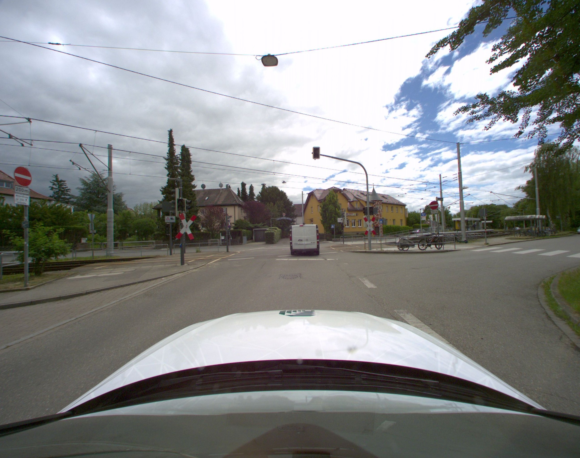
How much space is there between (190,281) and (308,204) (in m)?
42.3

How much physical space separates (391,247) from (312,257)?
849 cm

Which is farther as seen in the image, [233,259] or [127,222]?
[127,222]

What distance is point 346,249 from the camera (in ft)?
61.1

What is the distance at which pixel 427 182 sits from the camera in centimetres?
2375

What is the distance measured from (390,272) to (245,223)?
30.8m

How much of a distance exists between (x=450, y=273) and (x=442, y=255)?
6006 mm

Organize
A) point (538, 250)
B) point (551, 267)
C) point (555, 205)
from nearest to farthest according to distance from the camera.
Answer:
1. point (551, 267)
2. point (538, 250)
3. point (555, 205)

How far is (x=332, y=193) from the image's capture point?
40.9 metres

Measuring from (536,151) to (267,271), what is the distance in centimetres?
988

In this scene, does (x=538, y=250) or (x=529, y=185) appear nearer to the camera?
(x=538, y=250)

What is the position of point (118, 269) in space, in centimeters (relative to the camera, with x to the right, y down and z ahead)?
(-789, 186, 973)

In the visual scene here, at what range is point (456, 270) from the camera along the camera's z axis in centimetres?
775

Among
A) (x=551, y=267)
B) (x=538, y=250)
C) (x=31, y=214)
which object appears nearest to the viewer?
(x=551, y=267)

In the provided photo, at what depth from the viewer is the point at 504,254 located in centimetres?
1212

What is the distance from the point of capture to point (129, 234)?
40.9 m

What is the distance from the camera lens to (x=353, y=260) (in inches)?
420

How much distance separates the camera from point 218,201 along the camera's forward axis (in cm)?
4440

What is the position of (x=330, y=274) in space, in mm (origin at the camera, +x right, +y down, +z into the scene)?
(1242, 1593, 7475)

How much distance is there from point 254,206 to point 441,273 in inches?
1498

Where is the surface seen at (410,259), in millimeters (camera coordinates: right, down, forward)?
(5822, 1557, 10802)

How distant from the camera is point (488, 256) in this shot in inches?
453

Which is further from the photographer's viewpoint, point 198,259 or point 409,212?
point 409,212
